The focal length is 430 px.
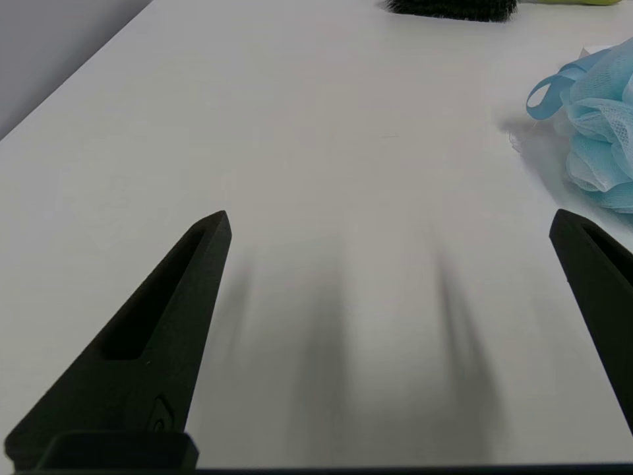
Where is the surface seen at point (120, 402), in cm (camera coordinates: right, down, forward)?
(-3.0, 2.6, 6.9)

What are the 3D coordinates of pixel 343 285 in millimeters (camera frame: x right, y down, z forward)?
(14, 24, 215)

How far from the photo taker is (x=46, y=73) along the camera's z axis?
38.3 centimetres

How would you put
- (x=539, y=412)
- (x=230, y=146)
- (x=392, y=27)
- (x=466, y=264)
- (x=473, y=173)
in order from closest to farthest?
(x=539, y=412) → (x=466, y=264) → (x=473, y=173) → (x=230, y=146) → (x=392, y=27)

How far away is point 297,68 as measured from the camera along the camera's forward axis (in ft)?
1.294

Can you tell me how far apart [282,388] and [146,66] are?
0.347 m

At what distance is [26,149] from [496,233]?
0.320 m

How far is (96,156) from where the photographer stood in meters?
0.308

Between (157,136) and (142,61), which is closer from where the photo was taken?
(157,136)

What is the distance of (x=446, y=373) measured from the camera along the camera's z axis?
0.177 m

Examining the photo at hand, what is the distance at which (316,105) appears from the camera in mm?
346

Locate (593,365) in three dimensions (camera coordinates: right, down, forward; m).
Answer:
(0.121, 0.056, 0.172)

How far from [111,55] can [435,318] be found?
0.403 metres

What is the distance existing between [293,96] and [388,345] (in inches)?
9.53

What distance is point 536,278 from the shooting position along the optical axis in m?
0.209

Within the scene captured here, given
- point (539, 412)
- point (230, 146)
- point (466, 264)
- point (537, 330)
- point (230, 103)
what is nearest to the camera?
point (539, 412)

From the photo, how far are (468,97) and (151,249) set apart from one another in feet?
0.882

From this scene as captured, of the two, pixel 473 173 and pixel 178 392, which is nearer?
pixel 178 392

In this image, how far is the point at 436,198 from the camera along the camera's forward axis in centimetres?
25.8

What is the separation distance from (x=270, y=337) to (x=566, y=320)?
5.50 inches

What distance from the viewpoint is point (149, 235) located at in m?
0.250

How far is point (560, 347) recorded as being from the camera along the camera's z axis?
0.591ft

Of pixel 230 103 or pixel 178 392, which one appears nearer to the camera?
pixel 178 392
